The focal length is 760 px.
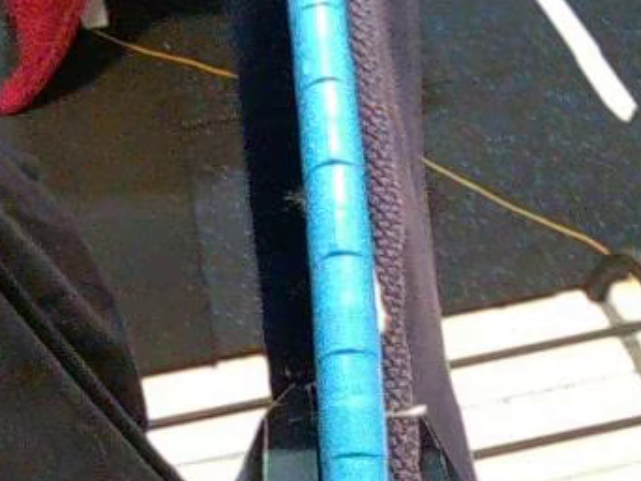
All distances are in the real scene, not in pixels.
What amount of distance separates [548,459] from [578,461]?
0.100 ft

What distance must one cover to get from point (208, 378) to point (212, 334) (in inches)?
2.63

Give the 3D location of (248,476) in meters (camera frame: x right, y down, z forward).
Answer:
(-0.008, 0.025, 0.079)

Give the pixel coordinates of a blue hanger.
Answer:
(327, 296)

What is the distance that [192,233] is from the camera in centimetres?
107.2

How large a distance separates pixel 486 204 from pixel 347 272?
41.07 inches

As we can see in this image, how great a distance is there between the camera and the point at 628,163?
112.3cm

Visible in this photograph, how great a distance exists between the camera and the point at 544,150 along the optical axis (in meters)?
1.16

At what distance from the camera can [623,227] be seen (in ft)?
3.42

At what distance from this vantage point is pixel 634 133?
116.3cm

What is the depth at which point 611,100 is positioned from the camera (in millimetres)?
1217

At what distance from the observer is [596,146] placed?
3.774 ft

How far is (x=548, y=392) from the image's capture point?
855 millimetres

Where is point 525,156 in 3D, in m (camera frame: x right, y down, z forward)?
(0.301, -0.123, 1.153)
